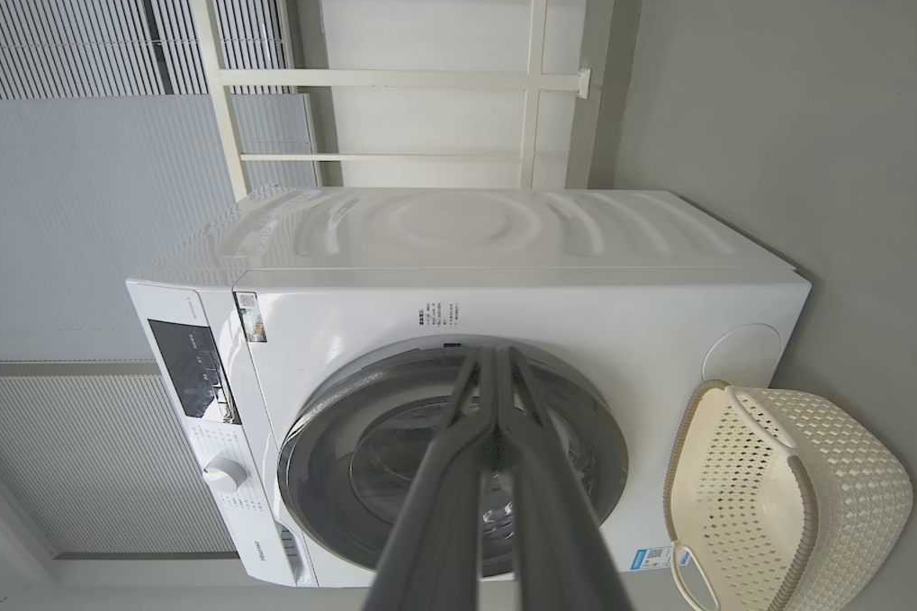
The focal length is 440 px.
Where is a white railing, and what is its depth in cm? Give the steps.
Position in the image: (533, 81)
Endpoints: (207, 81), (541, 68)
Apparent span = √((541 − 207)² + (81 − 68)²) = 334 px
Physical span ≈ 77.8 cm
Depth = focal length × physical span / apparent span = 440 × 77.8 / 334 = 102.5 cm
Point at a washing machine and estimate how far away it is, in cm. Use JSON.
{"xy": [321, 306], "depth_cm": 46.7}
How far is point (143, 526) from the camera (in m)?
1.837
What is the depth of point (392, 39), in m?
1.064
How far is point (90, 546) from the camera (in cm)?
188.5
